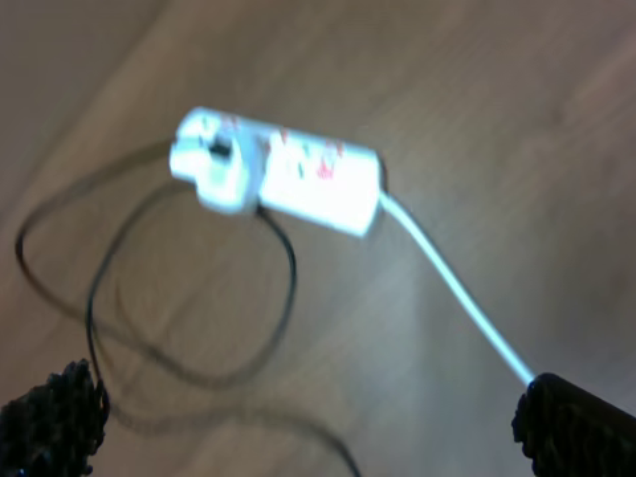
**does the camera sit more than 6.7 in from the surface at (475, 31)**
Yes

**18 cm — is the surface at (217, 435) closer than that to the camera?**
No

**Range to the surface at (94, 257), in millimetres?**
471

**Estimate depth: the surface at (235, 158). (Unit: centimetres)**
35.2

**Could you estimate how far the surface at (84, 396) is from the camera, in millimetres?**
86

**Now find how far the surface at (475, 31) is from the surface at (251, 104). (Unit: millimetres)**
211

